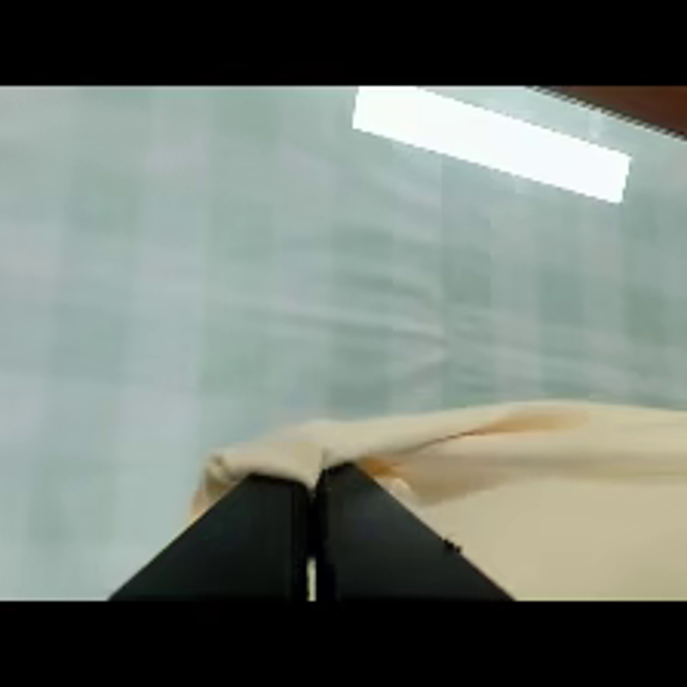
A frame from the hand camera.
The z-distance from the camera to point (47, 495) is 36.1 centimetres.
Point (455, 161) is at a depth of 50.8 centimetres.
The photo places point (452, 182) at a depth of 50.3 centimetres.
